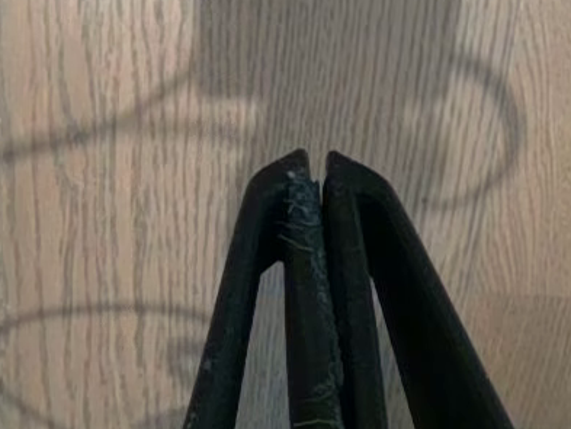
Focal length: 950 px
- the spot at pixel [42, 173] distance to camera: 493mm.
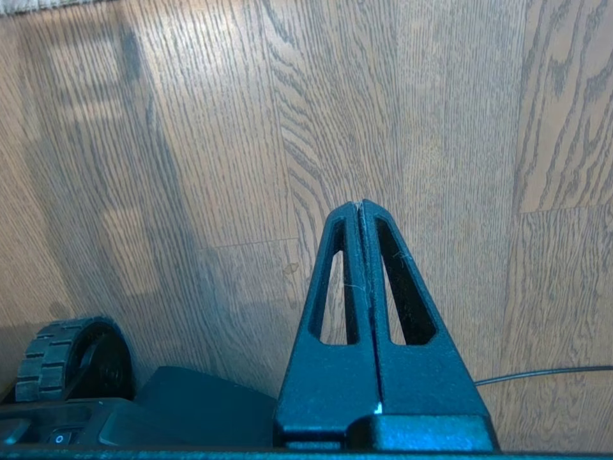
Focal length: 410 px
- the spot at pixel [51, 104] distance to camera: 444mm.
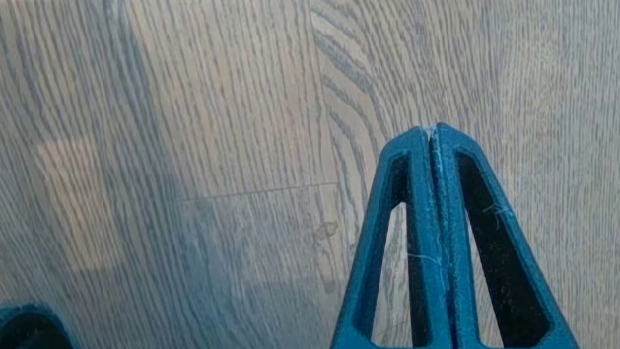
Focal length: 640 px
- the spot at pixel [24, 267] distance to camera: 558mm.
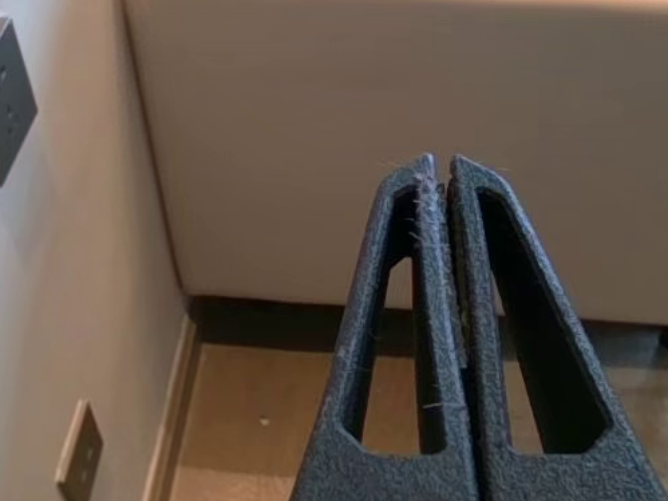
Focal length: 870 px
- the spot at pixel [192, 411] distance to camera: 1292mm.
